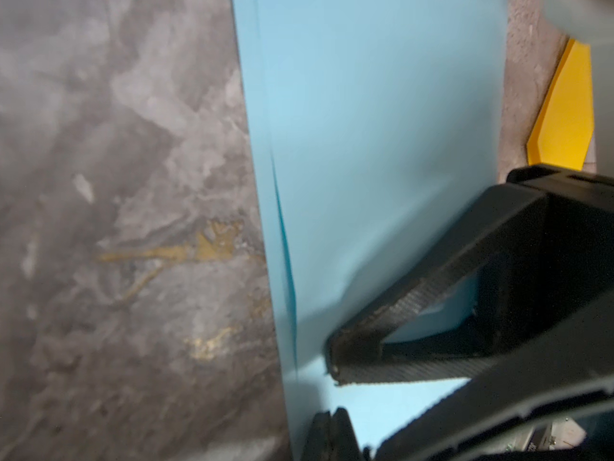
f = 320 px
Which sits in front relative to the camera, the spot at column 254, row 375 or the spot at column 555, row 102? spot at column 254, row 375
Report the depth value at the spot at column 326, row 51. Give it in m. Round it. 0.08
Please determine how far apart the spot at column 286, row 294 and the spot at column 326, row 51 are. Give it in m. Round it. 0.06
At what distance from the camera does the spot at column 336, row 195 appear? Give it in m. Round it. 0.09
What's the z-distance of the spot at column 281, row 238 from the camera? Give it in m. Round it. 0.08
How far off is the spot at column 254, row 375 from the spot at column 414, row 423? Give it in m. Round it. 0.04
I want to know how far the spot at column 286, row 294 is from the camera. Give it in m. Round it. 0.08
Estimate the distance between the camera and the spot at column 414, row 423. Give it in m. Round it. 0.07
